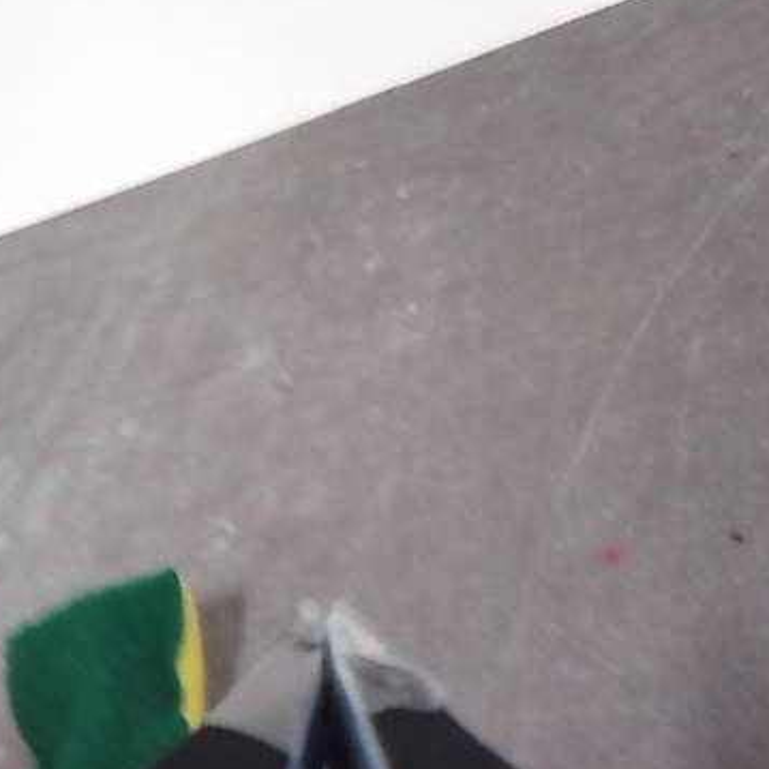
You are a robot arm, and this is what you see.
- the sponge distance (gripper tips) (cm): 21
